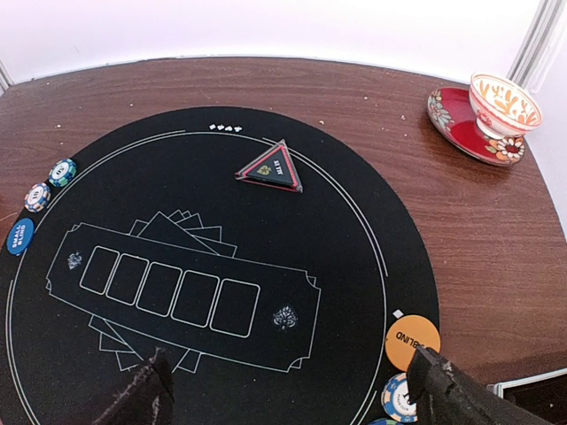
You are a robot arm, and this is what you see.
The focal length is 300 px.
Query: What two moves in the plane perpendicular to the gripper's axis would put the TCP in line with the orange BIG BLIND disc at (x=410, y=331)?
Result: 0.098 metres to the right, then 0.091 metres down
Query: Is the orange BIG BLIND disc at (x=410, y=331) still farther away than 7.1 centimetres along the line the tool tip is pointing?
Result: Yes
